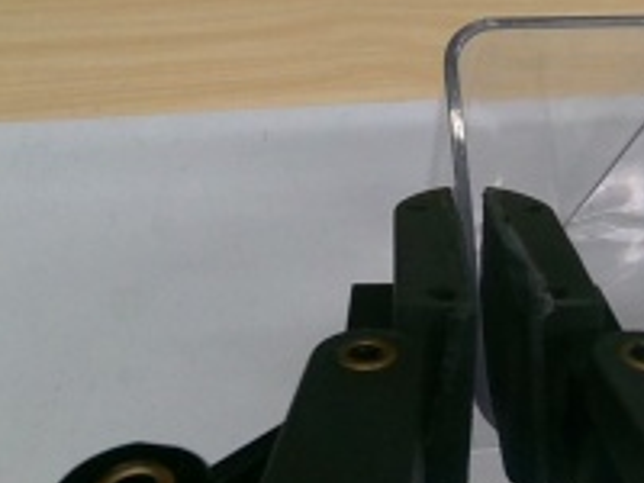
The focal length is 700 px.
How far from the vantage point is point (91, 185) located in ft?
0.741

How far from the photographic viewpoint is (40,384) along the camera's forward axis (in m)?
0.200

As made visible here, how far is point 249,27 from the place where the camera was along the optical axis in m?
0.274

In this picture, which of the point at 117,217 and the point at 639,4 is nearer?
the point at 117,217

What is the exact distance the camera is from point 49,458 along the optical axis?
19.2cm

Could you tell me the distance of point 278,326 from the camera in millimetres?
201

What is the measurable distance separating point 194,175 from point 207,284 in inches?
1.47

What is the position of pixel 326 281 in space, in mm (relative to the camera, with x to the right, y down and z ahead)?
(2, 12, 205)

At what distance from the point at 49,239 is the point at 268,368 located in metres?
0.078

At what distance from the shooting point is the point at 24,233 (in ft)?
0.723

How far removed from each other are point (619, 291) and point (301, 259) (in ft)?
0.311

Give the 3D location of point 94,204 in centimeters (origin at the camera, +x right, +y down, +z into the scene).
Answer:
(-6.7, -1.1, 22.3)

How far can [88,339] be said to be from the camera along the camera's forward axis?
204 millimetres

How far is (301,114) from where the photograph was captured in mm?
231

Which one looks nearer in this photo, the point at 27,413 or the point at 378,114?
the point at 27,413

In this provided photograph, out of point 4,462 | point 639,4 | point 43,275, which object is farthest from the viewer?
point 639,4

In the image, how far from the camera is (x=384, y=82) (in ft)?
0.846

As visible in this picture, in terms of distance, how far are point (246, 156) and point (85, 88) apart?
8.0cm

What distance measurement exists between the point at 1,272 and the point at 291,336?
86mm

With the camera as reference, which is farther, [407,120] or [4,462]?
[407,120]

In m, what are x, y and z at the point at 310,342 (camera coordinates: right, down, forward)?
(-0.002, 0.028, 0.198)

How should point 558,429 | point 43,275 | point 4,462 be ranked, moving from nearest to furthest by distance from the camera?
point 558,429 < point 4,462 < point 43,275

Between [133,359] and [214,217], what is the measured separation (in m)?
0.047
